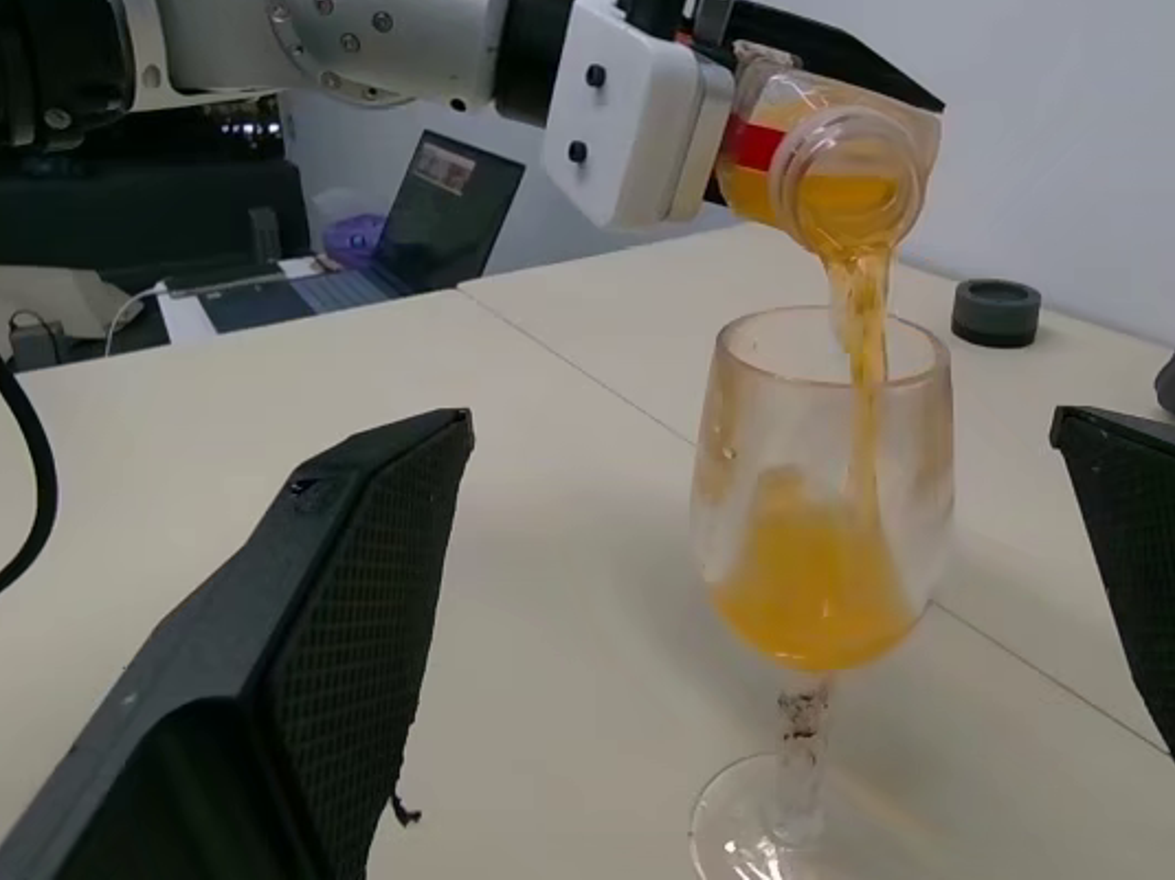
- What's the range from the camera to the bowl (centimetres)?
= 22.3
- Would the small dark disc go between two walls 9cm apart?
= Yes
